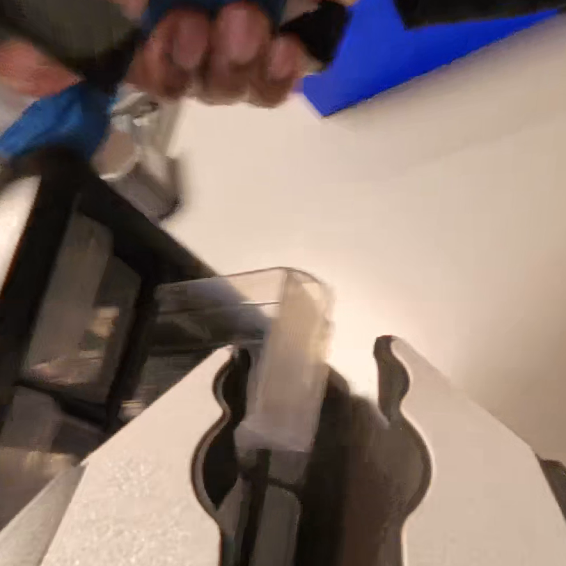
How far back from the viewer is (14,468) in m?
0.155

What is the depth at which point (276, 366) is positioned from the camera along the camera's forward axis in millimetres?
185

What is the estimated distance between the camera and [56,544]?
0.074m

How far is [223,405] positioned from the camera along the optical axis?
0.107 meters

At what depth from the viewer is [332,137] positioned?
1.517 ft

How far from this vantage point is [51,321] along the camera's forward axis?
174 millimetres

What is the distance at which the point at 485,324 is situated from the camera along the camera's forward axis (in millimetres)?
307

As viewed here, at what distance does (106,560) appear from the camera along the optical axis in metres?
0.071

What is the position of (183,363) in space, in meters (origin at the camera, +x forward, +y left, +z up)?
(0.217, 0.038, -0.034)

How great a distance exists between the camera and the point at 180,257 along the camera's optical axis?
223mm
